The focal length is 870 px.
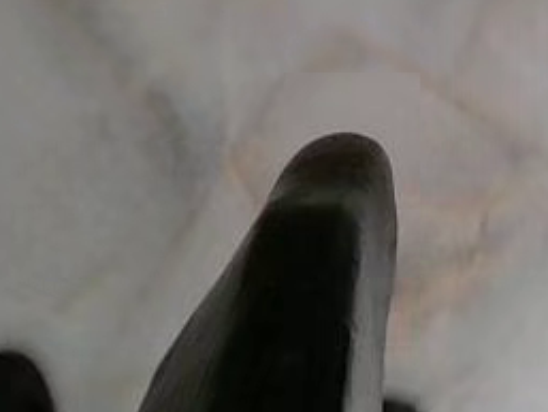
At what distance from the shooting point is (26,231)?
2.393 ft

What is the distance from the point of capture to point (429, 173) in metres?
0.675

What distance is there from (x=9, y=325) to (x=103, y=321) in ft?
0.240

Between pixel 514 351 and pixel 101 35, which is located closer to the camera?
pixel 514 351

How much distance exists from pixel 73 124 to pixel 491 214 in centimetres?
34.5

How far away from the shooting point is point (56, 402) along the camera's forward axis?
70.8cm

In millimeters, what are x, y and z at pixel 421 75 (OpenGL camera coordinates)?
(118, 104, -686)

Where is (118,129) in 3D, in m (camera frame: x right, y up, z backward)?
(-0.123, 0.063, -0.728)

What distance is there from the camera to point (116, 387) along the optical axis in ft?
2.298

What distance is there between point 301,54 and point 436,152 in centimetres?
13.8

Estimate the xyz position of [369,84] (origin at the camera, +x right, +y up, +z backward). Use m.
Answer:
(0.078, 0.098, -0.694)

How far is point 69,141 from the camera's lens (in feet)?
2.407

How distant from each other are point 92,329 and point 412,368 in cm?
24.6

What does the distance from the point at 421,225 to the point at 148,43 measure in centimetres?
27.3

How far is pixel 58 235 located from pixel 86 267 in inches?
1.36

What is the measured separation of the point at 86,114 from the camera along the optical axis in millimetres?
735

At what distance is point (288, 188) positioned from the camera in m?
0.081

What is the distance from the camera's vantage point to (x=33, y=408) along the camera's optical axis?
659 mm

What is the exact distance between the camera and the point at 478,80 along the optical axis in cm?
67.7
